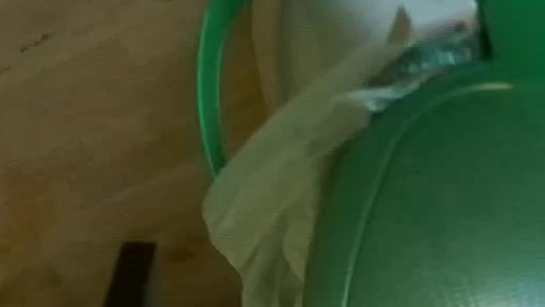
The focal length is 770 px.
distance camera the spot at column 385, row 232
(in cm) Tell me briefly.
The spot at column 385, row 232 lies at roughly 21.1 cm from the camera.
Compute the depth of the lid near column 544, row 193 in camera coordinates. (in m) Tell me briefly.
The depth of the lid near column 544, row 193 is 0.213 m.
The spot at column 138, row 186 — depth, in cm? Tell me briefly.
The spot at column 138, row 186 has a depth from the camera of 46.6 cm.
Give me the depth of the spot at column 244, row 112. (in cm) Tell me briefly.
In this image, the depth of the spot at column 244, row 112 is roughly 45.9 cm.
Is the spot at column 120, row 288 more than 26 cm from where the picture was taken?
nope
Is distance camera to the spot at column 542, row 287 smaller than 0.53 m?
yep
